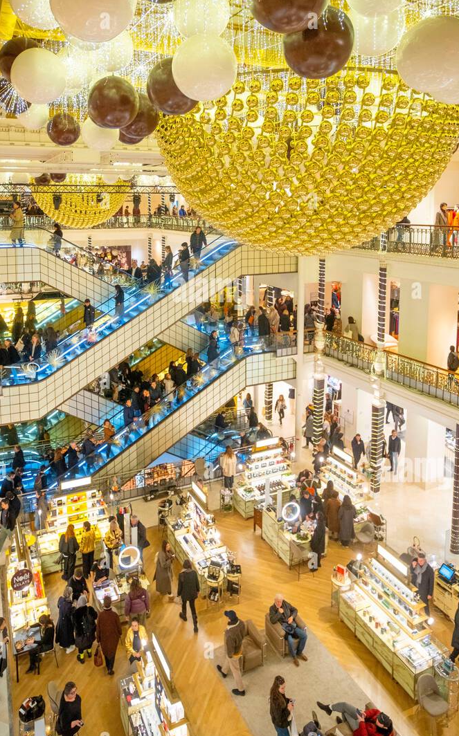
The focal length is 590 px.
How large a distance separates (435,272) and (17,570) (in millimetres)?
9830

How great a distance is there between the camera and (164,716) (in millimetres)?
6446

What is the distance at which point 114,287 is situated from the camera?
16046mm

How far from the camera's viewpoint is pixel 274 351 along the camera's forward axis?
15621mm

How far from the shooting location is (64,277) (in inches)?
579

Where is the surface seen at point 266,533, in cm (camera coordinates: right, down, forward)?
(71, 317, 1170)

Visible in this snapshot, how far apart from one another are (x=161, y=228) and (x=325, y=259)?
350 inches

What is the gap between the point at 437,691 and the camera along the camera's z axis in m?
7.87

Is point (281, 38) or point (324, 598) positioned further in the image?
point (324, 598)

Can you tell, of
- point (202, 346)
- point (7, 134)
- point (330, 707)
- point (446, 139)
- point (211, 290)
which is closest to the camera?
point (446, 139)

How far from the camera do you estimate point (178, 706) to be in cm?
629

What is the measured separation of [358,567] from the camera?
382 inches

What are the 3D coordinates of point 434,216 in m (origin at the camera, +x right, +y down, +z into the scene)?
(5.26, -3.92, 15.11)

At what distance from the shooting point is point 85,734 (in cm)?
720

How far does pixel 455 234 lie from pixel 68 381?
29.1 ft

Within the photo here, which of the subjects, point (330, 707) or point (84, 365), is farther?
point (84, 365)

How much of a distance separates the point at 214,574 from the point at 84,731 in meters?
3.03

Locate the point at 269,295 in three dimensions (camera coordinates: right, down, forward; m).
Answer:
(1.70, -3.10, 25.06)

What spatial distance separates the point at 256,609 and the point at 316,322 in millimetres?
8672

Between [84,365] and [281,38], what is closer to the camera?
[281,38]

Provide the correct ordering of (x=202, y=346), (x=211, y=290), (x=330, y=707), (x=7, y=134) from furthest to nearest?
1. (x=202, y=346)
2. (x=211, y=290)
3. (x=7, y=134)
4. (x=330, y=707)

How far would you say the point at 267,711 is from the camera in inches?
301

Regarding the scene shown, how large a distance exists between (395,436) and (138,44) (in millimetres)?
13748
